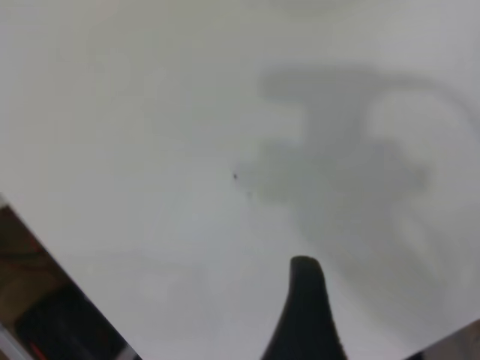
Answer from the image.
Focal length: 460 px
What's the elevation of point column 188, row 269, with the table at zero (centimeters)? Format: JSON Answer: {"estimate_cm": 0.0}
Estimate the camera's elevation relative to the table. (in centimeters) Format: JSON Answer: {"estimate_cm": 41.0}
